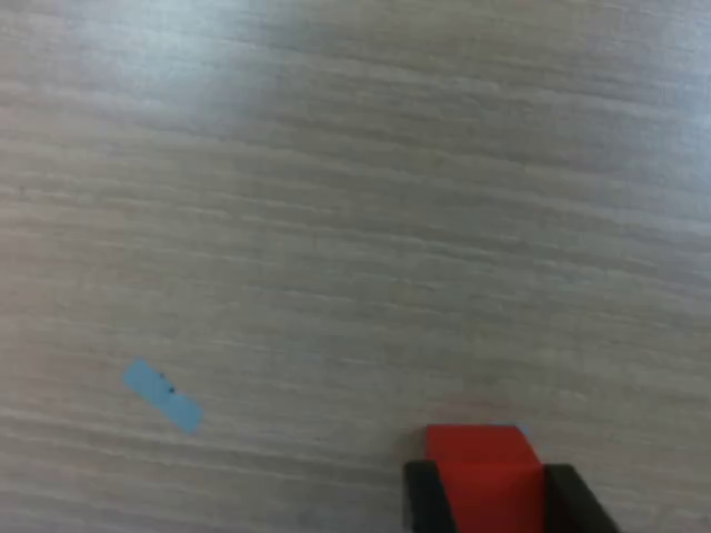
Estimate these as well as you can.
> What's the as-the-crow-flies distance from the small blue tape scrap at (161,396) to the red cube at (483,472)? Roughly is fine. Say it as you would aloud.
Nine centimetres.
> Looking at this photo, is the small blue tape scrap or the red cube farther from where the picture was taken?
The small blue tape scrap.
